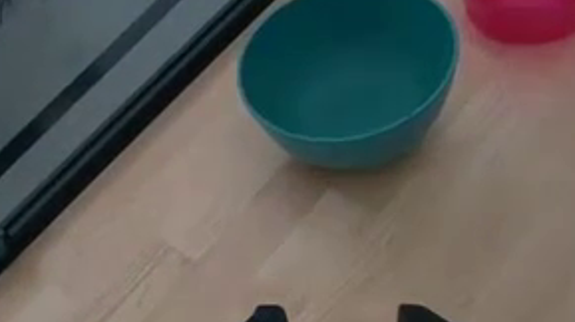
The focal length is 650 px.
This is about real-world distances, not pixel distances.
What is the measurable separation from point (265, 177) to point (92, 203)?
14.1 cm

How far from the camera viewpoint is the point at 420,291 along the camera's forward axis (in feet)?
1.33

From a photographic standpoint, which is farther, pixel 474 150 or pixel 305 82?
pixel 305 82

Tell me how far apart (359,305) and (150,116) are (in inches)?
9.89

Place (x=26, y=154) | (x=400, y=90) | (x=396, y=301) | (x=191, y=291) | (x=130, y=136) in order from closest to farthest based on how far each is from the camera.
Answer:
1. (x=396, y=301)
2. (x=191, y=291)
3. (x=400, y=90)
4. (x=130, y=136)
5. (x=26, y=154)

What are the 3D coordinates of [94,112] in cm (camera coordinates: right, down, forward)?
(-50.9, -12.6, 172.1)

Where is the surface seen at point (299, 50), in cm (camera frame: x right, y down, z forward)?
(0.9, -8.2, 49.8)

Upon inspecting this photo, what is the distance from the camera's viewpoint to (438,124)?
482mm

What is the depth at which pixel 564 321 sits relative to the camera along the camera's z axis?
372 millimetres

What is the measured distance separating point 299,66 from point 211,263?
16.3cm

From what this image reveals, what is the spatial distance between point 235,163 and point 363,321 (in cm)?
16.6

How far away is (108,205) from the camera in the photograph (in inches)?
19.93

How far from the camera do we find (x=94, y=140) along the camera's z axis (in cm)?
52.9

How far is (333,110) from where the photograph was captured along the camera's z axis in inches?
19.47

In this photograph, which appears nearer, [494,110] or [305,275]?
[305,275]

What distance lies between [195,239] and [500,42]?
0.28m

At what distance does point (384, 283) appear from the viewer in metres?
0.41

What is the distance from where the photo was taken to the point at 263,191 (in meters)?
0.48

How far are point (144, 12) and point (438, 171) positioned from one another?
1.63m

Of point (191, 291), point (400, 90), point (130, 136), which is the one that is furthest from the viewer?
point (130, 136)

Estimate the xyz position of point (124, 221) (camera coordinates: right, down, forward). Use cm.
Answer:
(-12.5, 4.7, 49.3)

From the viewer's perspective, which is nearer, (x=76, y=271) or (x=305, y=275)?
(x=305, y=275)

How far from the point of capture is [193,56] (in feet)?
1.86
